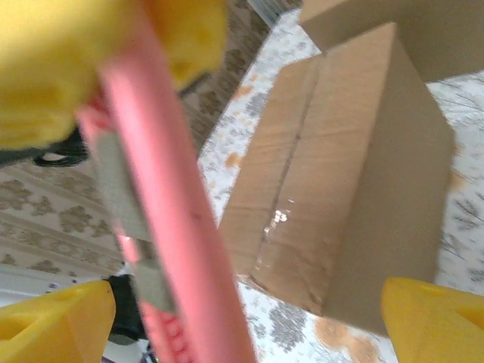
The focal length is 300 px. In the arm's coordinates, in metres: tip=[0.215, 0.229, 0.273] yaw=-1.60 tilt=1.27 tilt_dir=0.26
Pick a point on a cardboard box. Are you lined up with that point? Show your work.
Cardboard box: pixel (355, 174)
Spot straight below the gripper: (374, 341)
Gap right in the image ~ 0.019 m, ignoring height (the point only appears left of the landing spot because of the viewpoint)
Gap up in the image ~ 0.099 m
Image right, in the arm's axes = (cos(yaw), sin(yaw)) = (cos(-1.60), sin(-1.60)) = (-0.029, -1.000)
Image up, in the arm's axes = (-sin(yaw), cos(yaw)) = (1.000, -0.029)
Move = gap right * image right + gap up * image up = 0.019 * (-0.029, -1.000) + 0.099 * (1.000, -0.029) = (0.098, -0.022) m
Goal = tip + move = (0.215, 0.229) + (0.098, -0.022) = (0.313, 0.207) m
Distance to move = sqrt(0.098**2 + (-0.022)**2) = 0.100 m
Lined up (within 0.02 m)? 0.100 >= 0.02, so no
